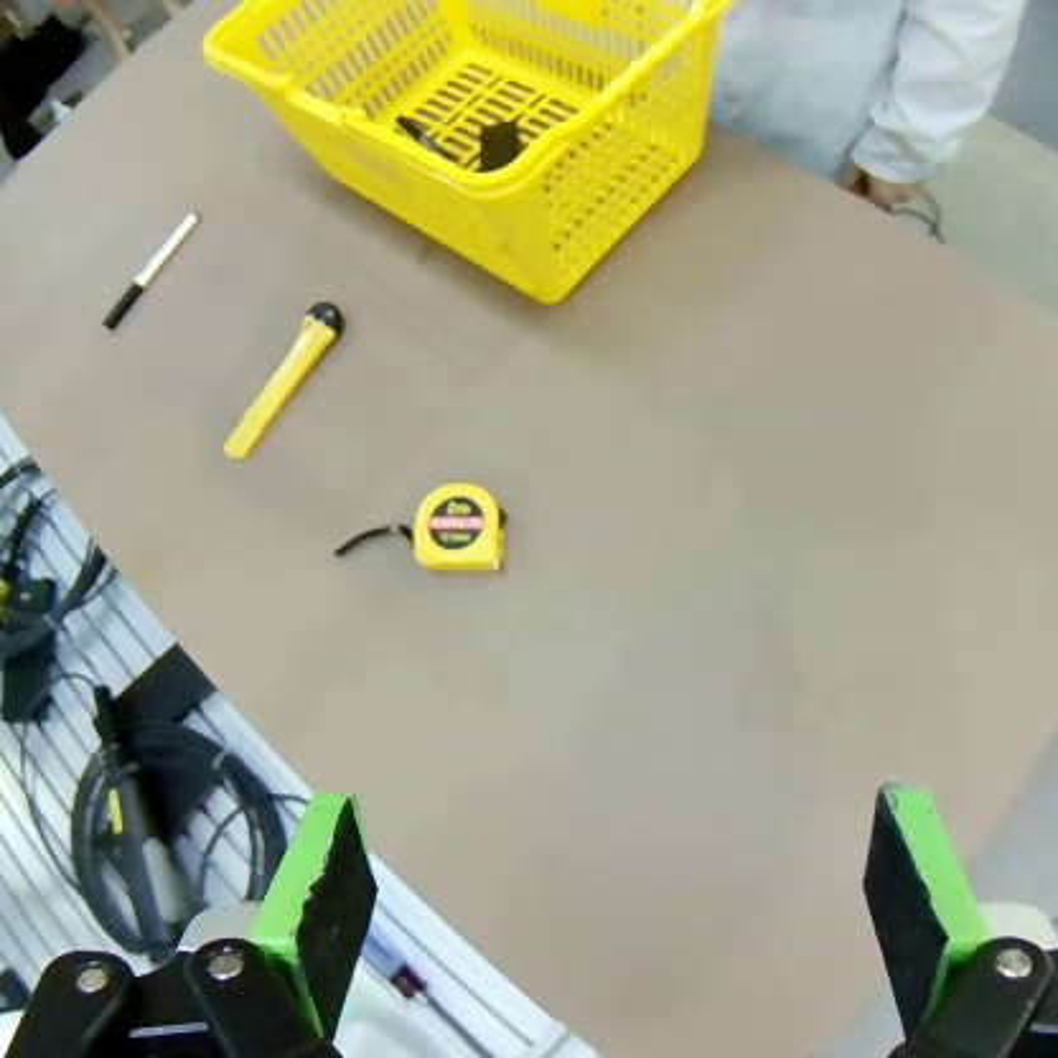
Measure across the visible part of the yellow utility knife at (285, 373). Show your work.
Real size ≈ 14.0 cm
Edges: (226, 450), (335, 309)
Size in the image = √((335 − 226)² + (450 − 309)²) = 178 px
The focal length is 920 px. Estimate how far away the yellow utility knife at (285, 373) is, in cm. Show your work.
Depth = focal length × real size ÷ size in the image = 920 × 14.0 ÷ 178 = 72.4 cm
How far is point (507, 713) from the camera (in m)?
0.58
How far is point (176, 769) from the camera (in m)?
0.74
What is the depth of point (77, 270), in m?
0.80
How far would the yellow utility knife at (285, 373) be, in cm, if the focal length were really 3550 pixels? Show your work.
Depth = focal length × real size ÷ size in the image = 3550 × 14.0 ÷ 178 = 279.2 cm
